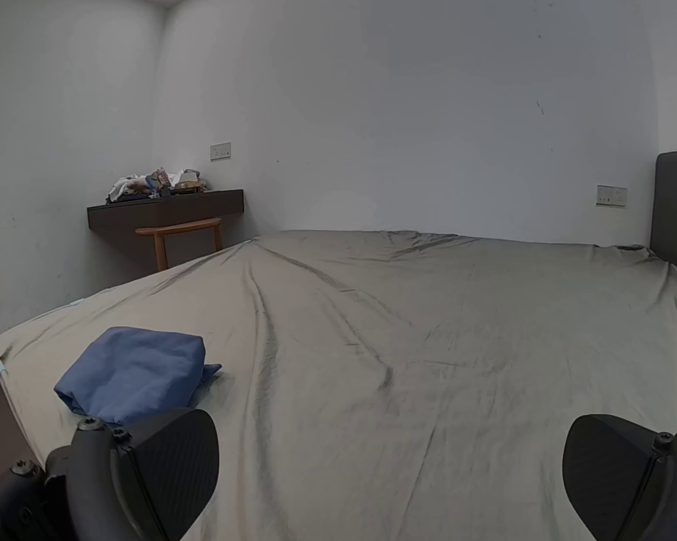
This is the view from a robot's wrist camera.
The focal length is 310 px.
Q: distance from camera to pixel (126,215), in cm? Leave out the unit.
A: 141.6
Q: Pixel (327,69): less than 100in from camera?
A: yes
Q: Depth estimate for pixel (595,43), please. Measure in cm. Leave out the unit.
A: 84.6
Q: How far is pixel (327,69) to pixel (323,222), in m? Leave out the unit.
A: 0.835
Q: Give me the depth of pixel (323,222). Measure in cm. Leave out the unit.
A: 164.0
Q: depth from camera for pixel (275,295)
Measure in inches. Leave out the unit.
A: 28.2
